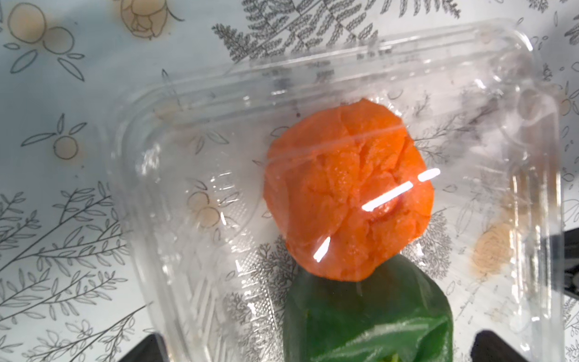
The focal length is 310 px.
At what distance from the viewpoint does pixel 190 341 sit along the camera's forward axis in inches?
6.02

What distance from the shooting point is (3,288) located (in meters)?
0.133

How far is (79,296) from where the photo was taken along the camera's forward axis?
0.139 meters

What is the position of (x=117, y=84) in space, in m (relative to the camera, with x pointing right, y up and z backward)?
(-0.066, 0.035, -0.126)

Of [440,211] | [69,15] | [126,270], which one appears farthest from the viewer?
[440,211]

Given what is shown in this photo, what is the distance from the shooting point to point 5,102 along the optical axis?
12.1cm

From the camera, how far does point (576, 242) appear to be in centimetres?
11.2

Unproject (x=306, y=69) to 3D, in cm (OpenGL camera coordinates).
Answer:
(0.8, 4.7, -13.9)

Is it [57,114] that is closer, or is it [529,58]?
[57,114]

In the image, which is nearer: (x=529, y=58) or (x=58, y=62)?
(x=58, y=62)

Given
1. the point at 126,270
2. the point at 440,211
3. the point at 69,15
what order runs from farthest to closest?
the point at 440,211, the point at 126,270, the point at 69,15

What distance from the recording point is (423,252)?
17.0 cm

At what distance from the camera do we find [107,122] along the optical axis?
0.421ft

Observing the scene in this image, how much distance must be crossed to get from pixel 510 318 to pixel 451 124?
0.130 m

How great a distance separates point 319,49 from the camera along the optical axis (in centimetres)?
13.8

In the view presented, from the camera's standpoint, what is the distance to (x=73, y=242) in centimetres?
13.5

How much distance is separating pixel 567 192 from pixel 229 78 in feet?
0.698

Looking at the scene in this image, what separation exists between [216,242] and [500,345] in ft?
0.364

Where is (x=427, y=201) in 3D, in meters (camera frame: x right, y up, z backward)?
(0.055, -0.007, -0.119)

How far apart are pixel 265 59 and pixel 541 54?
154 millimetres

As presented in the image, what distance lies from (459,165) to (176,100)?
14.4cm

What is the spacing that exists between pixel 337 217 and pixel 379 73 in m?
0.074
